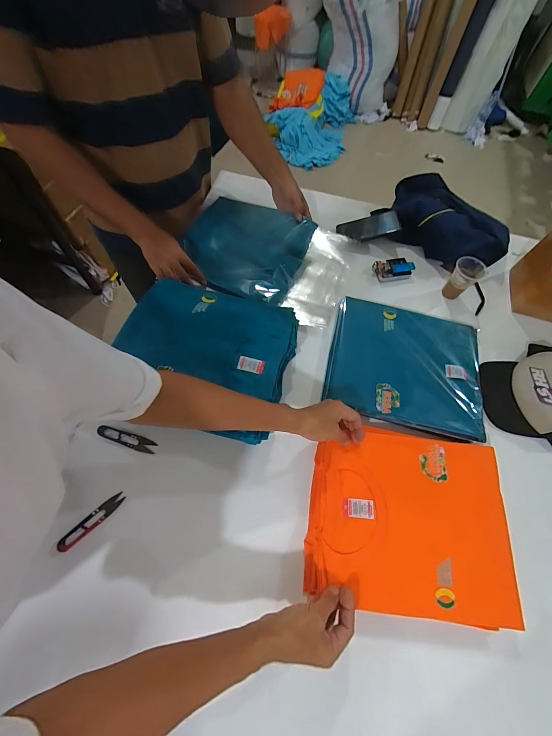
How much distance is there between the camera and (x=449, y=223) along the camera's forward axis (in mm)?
775

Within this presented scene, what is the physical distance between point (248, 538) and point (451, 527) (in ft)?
1.162

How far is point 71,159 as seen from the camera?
1.860ft

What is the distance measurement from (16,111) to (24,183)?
0.981 metres

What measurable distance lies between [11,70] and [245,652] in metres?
0.909

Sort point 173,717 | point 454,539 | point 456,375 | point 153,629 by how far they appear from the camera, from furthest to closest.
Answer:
point 456,375
point 454,539
point 153,629
point 173,717

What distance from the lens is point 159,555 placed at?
51.3 cm

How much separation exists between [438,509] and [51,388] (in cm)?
60.5

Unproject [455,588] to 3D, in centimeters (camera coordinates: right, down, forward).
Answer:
(28.4, 34.9, 47.5)

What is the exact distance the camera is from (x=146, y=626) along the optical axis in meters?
0.458

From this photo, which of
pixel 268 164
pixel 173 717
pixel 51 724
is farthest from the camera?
pixel 268 164

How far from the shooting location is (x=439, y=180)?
0.843m

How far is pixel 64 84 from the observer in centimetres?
51.6

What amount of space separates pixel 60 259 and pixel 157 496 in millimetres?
1639

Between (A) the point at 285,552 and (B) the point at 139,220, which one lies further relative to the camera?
(B) the point at 139,220

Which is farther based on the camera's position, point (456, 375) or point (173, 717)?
point (456, 375)

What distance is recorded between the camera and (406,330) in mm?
688

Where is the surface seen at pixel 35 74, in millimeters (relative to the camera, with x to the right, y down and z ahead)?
(-396, -485, 495)

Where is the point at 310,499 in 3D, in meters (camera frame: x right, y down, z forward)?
(0.062, 0.239, 0.544)

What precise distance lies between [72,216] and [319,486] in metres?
1.631

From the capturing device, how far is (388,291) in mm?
782

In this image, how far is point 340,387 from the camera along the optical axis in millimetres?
615
